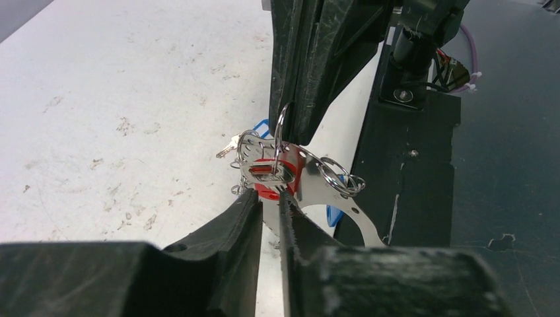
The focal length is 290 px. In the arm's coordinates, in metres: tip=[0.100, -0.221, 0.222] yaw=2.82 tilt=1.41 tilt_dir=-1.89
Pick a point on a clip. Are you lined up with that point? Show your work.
Clip: pixel (271, 173)
Going straight down, the gripper lands at: (268, 196)
Offset right in the image: about 0.002 m
Offset up in the image: about 0.008 m
Image right, in the arm's axes = (cos(yaw), sin(yaw)) = (cos(2.82), sin(2.82)) = (-0.949, 0.316)
Image up, in the arm's axes = (-sin(yaw), cos(yaw)) = (-0.316, -0.949)
Move = offset right * image right + offset up * image up = 0.002 * (-0.949, 0.316) + 0.008 * (-0.316, -0.949) = (-0.004, -0.007) m
New position = tip + move = (0.100, -0.221) + (-0.004, -0.007) = (0.096, -0.228) m
Distance to move = sqrt((-0.004)^2 + (-0.007)^2) = 0.008 m
Lined up (within 0.02 m)? 0.008 < 0.02, so yes
